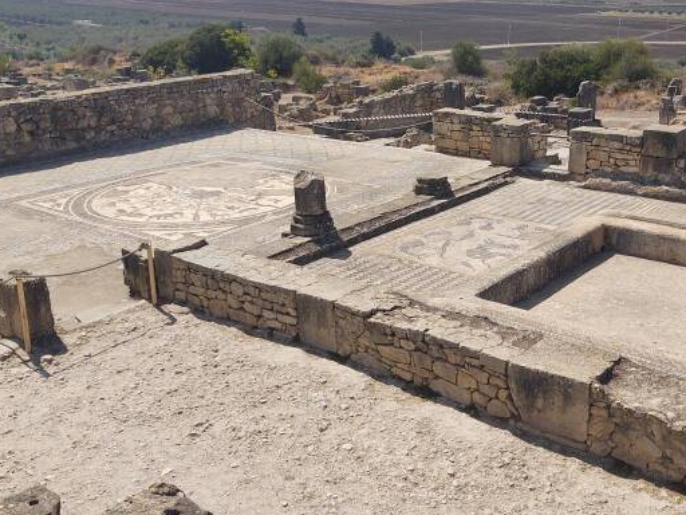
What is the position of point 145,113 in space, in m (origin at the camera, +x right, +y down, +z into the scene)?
(-3.97, -2.91, 16.95)

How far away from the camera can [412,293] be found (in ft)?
27.9

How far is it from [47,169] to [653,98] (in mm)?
21046

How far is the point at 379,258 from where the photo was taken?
9693 millimetres

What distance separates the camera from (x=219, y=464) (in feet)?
19.4

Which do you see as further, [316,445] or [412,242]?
[412,242]

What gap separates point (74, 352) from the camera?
787 cm

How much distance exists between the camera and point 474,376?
6.28 meters

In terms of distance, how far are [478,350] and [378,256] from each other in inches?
145

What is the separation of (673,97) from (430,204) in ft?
50.8

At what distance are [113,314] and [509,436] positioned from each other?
453 cm

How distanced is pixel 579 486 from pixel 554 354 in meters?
1.06

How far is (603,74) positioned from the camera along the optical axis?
32.3 metres

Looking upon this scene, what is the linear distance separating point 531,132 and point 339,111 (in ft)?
30.9

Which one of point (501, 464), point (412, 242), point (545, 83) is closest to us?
point (501, 464)

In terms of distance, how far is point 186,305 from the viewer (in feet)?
29.1

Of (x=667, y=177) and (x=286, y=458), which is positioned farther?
(x=667, y=177)

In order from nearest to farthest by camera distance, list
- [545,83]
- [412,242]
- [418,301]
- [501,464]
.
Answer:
[501,464]
[418,301]
[412,242]
[545,83]

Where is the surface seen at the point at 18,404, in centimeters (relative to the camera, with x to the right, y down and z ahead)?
(-265, 120, 699)

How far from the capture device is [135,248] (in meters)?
10.3

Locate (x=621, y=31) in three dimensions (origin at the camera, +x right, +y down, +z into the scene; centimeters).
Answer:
(2616, -2129, 7531)

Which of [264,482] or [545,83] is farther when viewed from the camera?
[545,83]

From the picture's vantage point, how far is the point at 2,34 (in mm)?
72767
